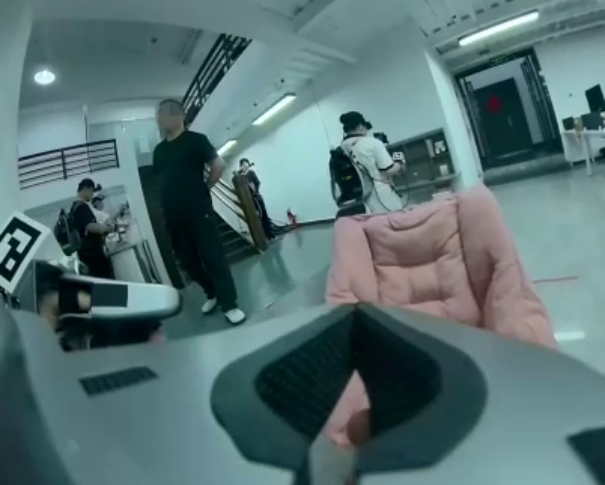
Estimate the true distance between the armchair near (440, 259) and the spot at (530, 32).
The Euclidean distance from the armchair near (440, 259) to the spot at (530, 32) measures 4.69m.

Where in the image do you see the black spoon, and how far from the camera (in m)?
No black spoon in view, so I can't say.

